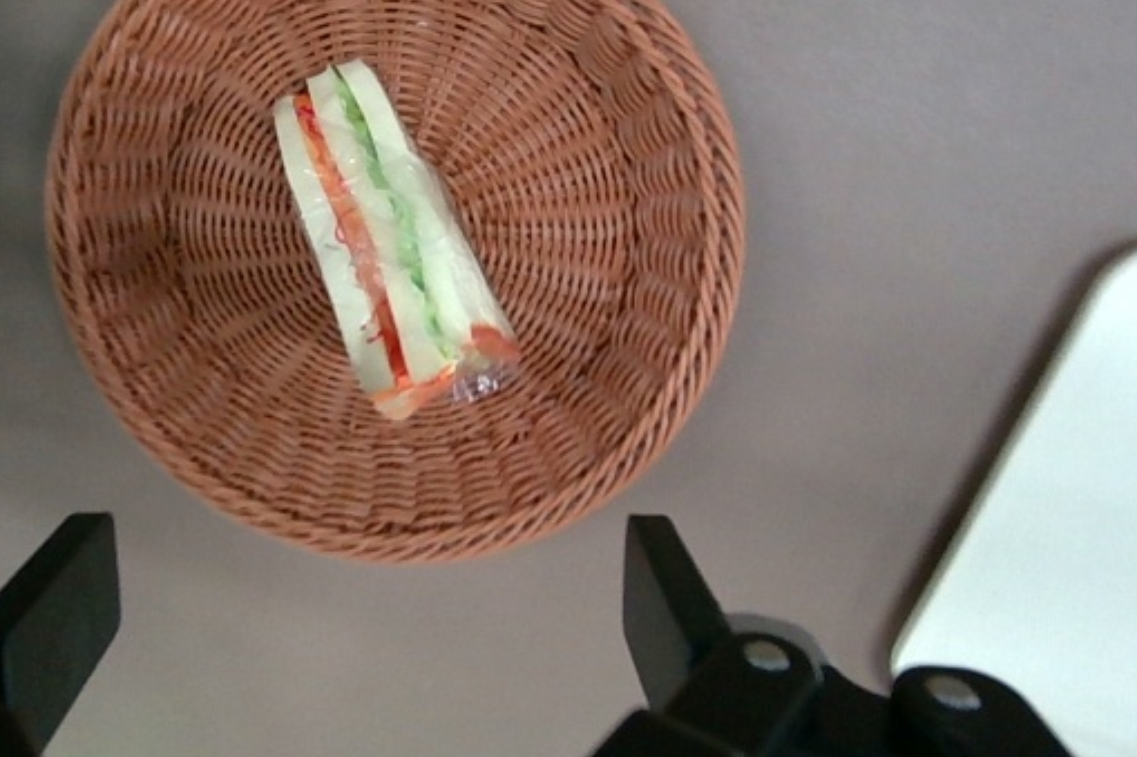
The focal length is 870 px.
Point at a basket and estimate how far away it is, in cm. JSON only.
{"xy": [617, 152], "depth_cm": 38.4}
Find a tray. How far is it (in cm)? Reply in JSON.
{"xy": [1064, 552], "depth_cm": 41.6}
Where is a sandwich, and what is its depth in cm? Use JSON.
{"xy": [389, 251], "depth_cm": 31.4}
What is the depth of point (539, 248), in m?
0.394
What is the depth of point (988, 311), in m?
0.397
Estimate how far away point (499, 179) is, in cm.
38.4
